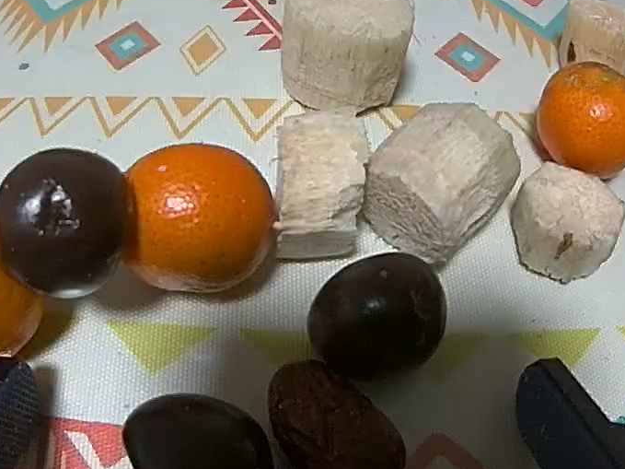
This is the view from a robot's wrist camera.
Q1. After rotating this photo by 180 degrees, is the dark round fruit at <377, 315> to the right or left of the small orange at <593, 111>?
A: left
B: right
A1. B: right

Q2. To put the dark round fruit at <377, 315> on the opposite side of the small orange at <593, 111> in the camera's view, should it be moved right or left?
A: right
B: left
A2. A: right

